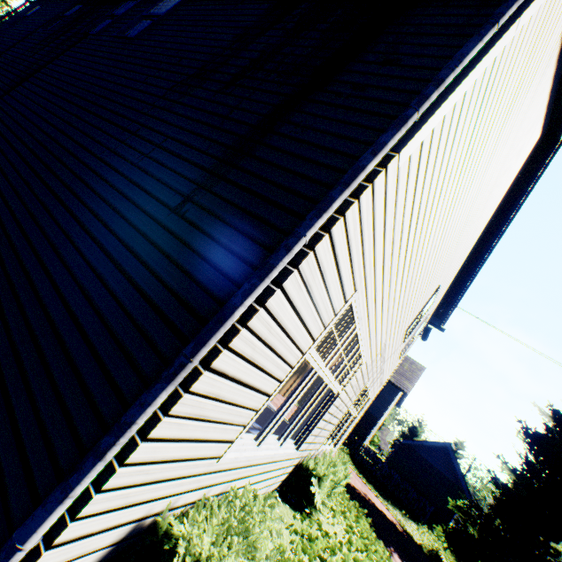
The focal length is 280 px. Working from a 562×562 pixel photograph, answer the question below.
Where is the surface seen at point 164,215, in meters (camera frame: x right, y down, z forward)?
(-1.04, -0.58, 2.53)

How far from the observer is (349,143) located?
2.29 m

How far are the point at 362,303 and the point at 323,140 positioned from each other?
6.03 feet

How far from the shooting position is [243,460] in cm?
304

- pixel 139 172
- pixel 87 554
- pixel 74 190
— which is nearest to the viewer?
pixel 87 554

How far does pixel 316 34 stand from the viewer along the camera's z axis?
3.38 m

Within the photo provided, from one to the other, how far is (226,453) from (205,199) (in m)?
2.26

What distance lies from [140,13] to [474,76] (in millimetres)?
7486

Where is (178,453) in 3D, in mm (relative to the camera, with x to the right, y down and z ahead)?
(-702, 1184, 1944)

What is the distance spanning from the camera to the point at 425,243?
13.4ft

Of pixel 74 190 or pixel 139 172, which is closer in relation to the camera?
pixel 139 172

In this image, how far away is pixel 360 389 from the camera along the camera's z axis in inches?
267

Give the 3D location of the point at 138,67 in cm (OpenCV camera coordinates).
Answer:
(-231, -347, 463)

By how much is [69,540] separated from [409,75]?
4.06m

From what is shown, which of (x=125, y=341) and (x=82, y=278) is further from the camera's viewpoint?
(x=82, y=278)

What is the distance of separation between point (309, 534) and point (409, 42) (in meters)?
6.53

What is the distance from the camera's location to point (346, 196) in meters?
1.94

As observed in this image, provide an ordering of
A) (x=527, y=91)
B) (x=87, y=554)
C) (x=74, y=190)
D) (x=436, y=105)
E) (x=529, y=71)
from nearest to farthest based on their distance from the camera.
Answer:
1. (x=87, y=554)
2. (x=436, y=105)
3. (x=74, y=190)
4. (x=529, y=71)
5. (x=527, y=91)

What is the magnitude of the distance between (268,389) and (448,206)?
355 cm

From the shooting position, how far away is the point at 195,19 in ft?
16.4

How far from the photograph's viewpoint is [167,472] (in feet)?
6.42

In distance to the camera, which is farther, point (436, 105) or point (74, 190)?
point (74, 190)

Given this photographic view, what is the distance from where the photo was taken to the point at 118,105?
13.4 ft
